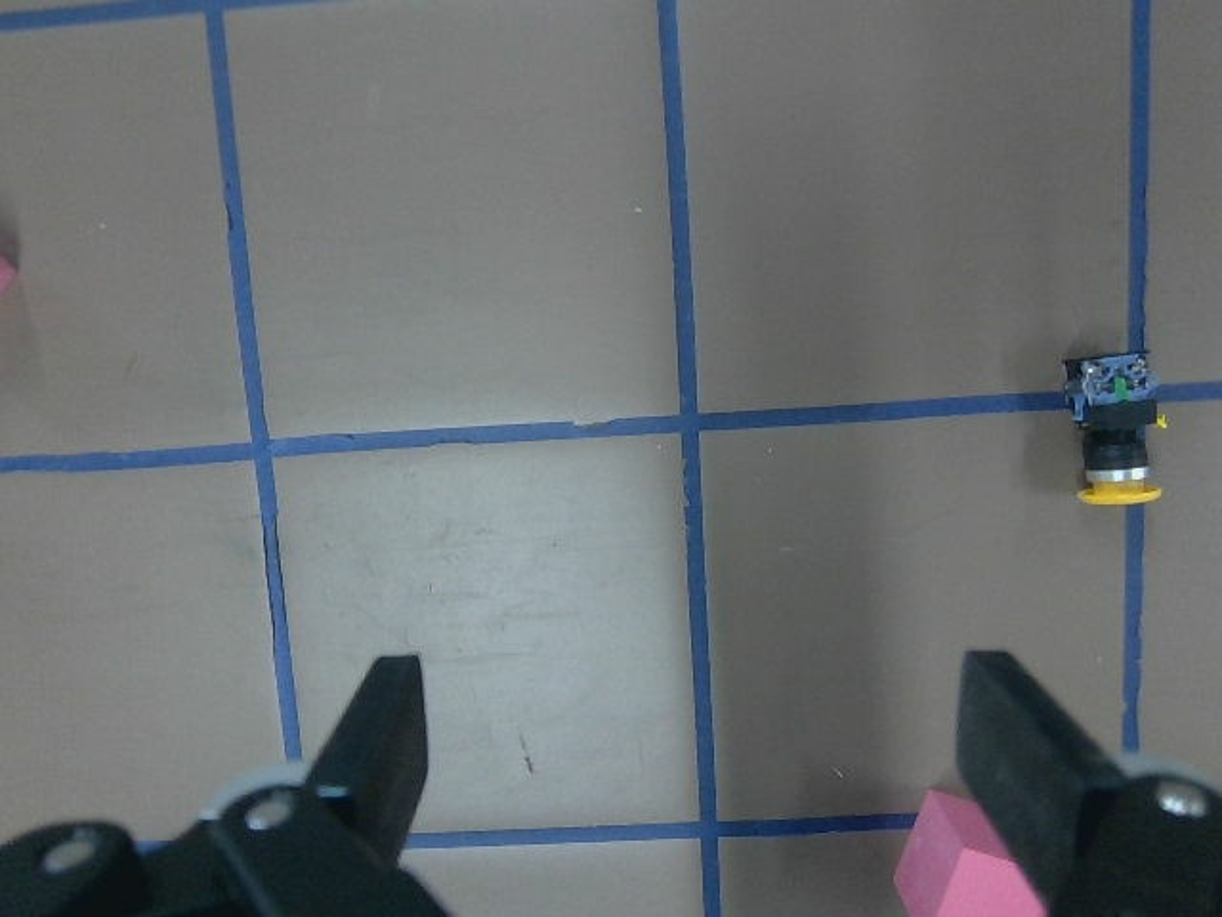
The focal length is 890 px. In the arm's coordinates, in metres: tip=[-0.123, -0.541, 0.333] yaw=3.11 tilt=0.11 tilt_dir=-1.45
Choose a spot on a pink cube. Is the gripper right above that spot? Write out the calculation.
Pink cube: at (957, 870)
Spot straight below the gripper: (672, 465)
Error right in the image ~ 0.140 m
Error up in the image ~ -0.200 m
Image right, in the arm's axes = (cos(yaw), sin(yaw)) = (cos(3.11), sin(3.11)) = (-1.000, 0.032)
Image up, in the arm's axes = (-sin(yaw), cos(yaw)) = (-0.032, -1.000)
Move = error right * image right + error up * image up = 0.140 * (-1.000, 0.032) + (-0.200) * (-0.032, -1.000) = (-0.134, 0.204) m
New position = tip + move = (-0.123, -0.541) + (-0.134, 0.204) = (-0.257, -0.337) m
Length of the move = sqrt((-0.134)**2 + 0.204**2) = 0.244 m
Lined up (within 0.02 m)? 0.244 >= 0.02, so no
